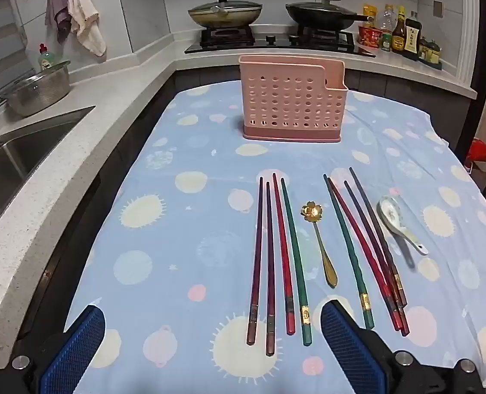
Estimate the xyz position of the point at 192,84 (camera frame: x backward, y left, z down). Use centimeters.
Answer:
(-89.5, 17.2, -41.4)

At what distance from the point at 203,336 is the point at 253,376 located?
6.2 centimetres

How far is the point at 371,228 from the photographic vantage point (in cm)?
31.6

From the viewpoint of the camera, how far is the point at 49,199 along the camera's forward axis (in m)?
0.28

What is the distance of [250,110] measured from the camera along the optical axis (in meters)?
0.44

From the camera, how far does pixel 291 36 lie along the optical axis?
2.953 ft

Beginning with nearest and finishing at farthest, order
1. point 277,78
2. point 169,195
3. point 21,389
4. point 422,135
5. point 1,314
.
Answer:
point 21,389 < point 1,314 < point 169,195 < point 277,78 < point 422,135

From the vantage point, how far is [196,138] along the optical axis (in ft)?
1.58

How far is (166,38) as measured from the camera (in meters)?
1.11

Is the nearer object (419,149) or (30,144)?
(419,149)

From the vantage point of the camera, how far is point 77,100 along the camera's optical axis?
2.024ft

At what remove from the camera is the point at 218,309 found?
24.1 cm

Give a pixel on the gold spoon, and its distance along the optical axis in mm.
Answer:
[320, 245], 298 mm

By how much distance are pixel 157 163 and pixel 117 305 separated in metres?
0.25

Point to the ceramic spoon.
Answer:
(400,223)

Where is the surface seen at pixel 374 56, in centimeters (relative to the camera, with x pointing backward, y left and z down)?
(-86.1, -53.6, -57.6)

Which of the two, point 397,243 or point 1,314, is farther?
point 397,243

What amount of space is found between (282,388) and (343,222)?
0.21 m

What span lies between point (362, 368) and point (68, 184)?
379 millimetres
